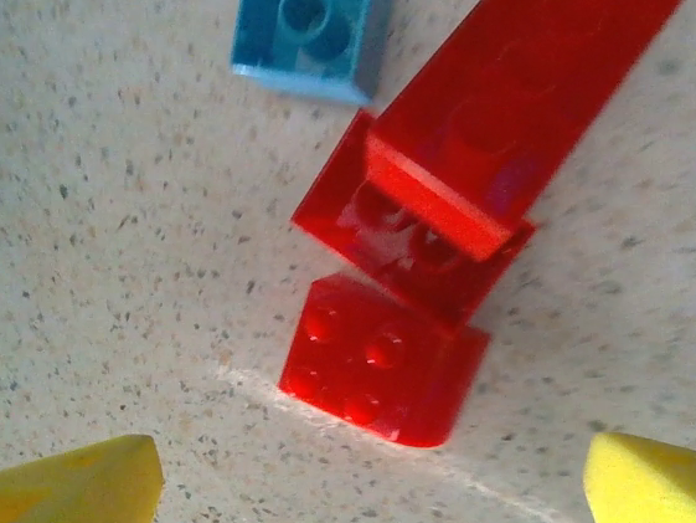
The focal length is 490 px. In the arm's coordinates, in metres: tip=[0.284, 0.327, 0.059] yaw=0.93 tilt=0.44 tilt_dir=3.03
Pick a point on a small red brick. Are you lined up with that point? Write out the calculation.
Small red brick: at (381, 364)
Where the gripper would land: (396, 409)
Gap right in the picture: about -0.004 m
Gap up in the picture: about 0.012 m
Picture right, in the arm's axes = (cos(yaw), sin(yaw)) = (cos(0.93), sin(0.93)) = (0.598, 0.802)
Picture up, in the arm's axes = (-sin(yaw), cos(yaw)) = (-0.802, 0.598)
Move = gap right * picture right + gap up * picture up = -0.004 * (0.598, 0.802) + 0.012 * (-0.802, 0.598) = (-0.012, 0.004) m
Target = tip + move = (0.284, 0.327) + (-0.012, 0.004) = (0.272, 0.331) m
Distance to move = sqrt((-0.012)^2 + 0.004^2) = 0.013 m
Lined up (within 0.02 m)? 0.013 < 0.02, so yes
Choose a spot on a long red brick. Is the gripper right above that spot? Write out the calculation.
Long red brick: at (524, 100)
Where the gripper would land: (396, 409)
Gap right in the picture: about 0.028 m
Gap up in the picture: about 0.068 m
Picture right, in the arm's axes = (cos(yaw), sin(yaw)) = (cos(0.93), sin(0.93)) = (0.598, 0.802)
Picture up, in the arm's axes = (-sin(yaw), cos(yaw)) = (-0.802, 0.598)
Move = gap right * picture right + gap up * picture up = 0.028 * (0.598, 0.802) + 0.068 * (-0.802, 0.598) = (-0.038, 0.063) m
Target = tip + move = (0.284, 0.327) + (-0.038, 0.063) = (0.246, 0.390) m
Distance to move = sqrt((-0.038)^2 + 0.063^2) = 0.074 m
Lined up (within 0.02 m)? 0.074 >= 0.02, so no
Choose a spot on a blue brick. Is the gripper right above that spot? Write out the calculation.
Blue brick: at (314, 31)
Where the gripper would land: (396, 409)
Gap right in the picture: about -0.018 m
Gap up in the picture: about 0.090 m
Picture right, in the arm's axes = (cos(yaw), sin(yaw)) = (cos(0.93), sin(0.93)) = (0.598, 0.802)
Picture up, in the arm's axes = (-sin(yaw), cos(yaw)) = (-0.802, 0.598)
Move = gap right * picture right + gap up * picture up = -0.018 * (0.598, 0.802) + 0.090 * (-0.802, 0.598) = (-0.083, 0.039) m
Target = tip + move = (0.284, 0.327) + (-0.083, 0.039) = (0.201, 0.366) m
Distance to move = sqrt((-0.083)^2 + 0.039^2) = 0.092 m
Lined up (within 0.02 m)? 0.092 >= 0.02, so no
